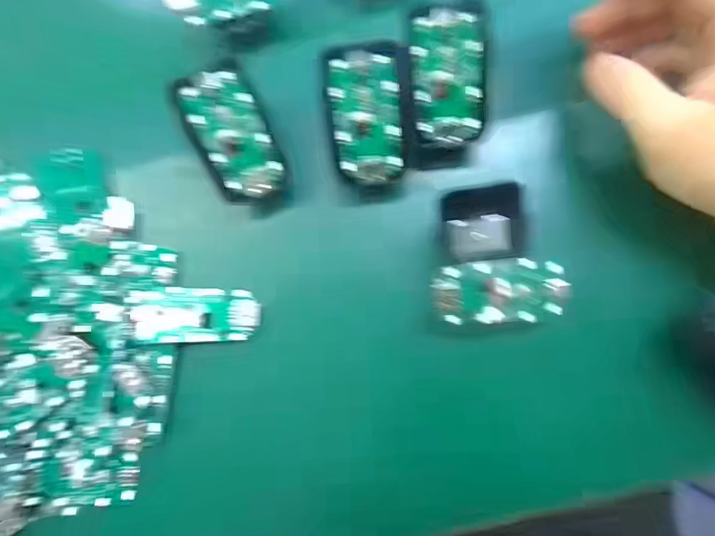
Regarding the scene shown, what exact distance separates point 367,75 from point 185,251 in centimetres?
14.4

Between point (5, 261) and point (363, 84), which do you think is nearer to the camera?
point (363, 84)

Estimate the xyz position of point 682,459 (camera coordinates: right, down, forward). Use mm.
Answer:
(168, 99, 209)

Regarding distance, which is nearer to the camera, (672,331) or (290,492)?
(672,331)

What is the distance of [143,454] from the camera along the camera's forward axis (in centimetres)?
24.4

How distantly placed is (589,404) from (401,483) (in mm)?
125

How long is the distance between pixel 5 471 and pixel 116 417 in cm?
6.1

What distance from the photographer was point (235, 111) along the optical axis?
0.227 m

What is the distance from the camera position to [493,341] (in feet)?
0.915

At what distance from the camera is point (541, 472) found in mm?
251

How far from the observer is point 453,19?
0.210m

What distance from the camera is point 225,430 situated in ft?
0.787

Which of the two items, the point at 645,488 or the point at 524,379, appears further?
the point at 524,379

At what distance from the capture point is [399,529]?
10.00 inches

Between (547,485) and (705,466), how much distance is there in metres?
0.081

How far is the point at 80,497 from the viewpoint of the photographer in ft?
0.796

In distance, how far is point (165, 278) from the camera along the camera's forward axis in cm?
24.9

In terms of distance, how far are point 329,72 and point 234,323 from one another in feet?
0.479

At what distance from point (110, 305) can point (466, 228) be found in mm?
208

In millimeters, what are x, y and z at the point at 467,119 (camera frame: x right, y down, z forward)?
(60, -80, 224)

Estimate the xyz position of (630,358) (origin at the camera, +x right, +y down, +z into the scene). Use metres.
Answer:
(0.155, 0.051, 0.231)
